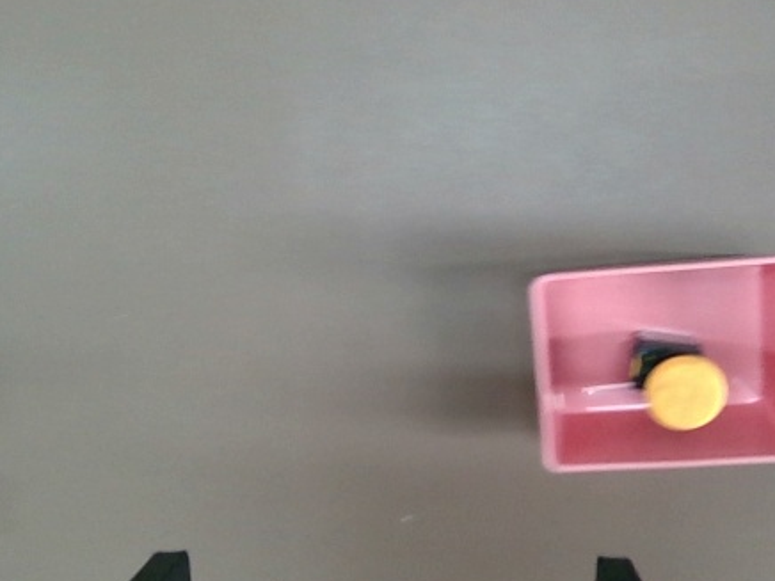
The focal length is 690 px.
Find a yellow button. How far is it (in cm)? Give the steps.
Pixel: (687, 388)
Edges: (646, 392), (726, 392)
Apparent span = 726 − 646 = 80 px
Physical span ≈ 3.9 cm
Distance = focal length × physical span ÷ apparent span = 690 × 3.9 ÷ 80 = 33.6 cm
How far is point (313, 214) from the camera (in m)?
0.436
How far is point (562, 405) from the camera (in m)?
0.440
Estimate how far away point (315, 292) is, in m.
0.446
